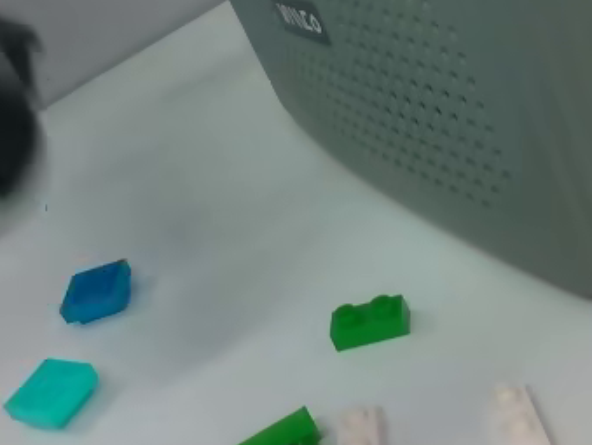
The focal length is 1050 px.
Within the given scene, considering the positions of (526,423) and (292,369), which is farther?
(292,369)

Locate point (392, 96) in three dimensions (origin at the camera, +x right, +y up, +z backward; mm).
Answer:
(39, 51, -429)

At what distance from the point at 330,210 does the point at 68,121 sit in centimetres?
32.8

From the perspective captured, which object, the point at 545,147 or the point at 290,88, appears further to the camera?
the point at 290,88

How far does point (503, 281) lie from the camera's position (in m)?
0.435

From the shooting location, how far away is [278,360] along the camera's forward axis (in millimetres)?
454

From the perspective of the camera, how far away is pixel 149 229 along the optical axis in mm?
597

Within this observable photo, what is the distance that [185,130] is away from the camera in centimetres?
68.7

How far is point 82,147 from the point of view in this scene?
2.420ft

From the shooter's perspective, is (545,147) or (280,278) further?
(280,278)

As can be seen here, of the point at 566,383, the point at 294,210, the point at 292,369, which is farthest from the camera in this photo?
the point at 294,210

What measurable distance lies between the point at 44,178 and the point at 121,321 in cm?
22.1

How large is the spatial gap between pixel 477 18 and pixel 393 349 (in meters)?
0.150

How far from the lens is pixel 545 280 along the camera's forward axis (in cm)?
41.7

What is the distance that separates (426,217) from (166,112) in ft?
0.980

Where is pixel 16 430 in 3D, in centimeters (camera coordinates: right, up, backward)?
(-12.9, -9.5, -49.3)

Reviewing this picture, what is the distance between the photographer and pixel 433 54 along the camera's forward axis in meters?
0.373

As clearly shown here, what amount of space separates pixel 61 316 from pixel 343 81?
20.5cm

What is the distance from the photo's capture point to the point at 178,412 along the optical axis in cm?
45.4

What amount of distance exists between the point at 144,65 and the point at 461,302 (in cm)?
45.8

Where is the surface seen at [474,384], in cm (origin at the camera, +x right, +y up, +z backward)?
(6.6, -6.0, -39.5)

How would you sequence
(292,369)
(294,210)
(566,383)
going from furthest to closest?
(294,210) > (292,369) > (566,383)

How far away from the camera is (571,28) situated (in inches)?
12.56
